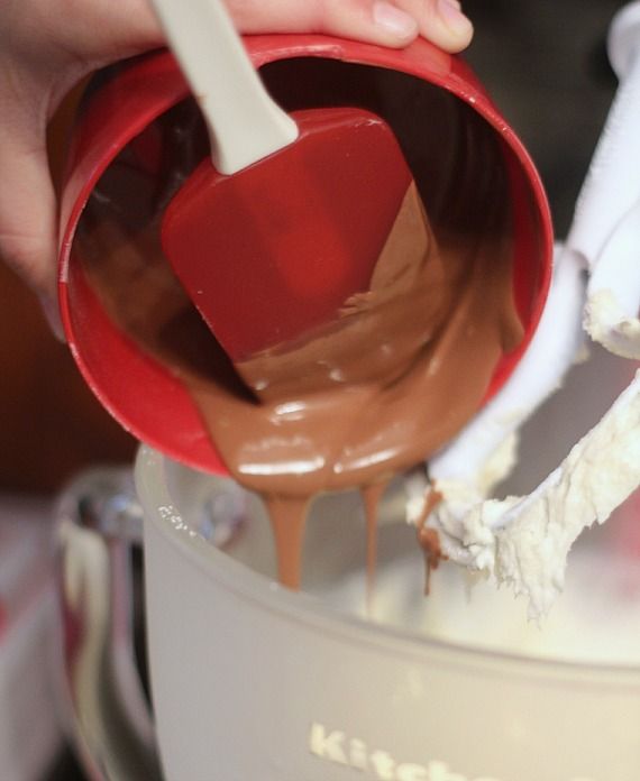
### what depth is the red measuring cup at <173, 143> at
(in centimetres) Number only.
37.2

### What's the range from the camera to the point at <283, 368> (centimetres)? Number only.
38.5

### How far into the scene is the point at <373, 46>, counting from the camera (centimetres)? Number only.
33.8

### Between the point at <283, 368> and the point at <518, 563>, what's the distance (centimetres)? Number only.
7.2

